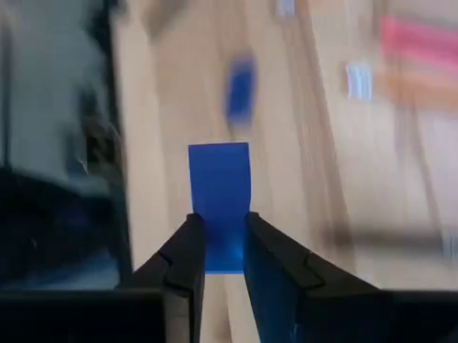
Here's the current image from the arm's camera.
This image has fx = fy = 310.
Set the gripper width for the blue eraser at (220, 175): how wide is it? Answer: 1.8cm
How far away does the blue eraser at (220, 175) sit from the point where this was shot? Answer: 9.9cm
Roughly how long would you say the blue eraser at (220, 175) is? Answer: 4.4cm
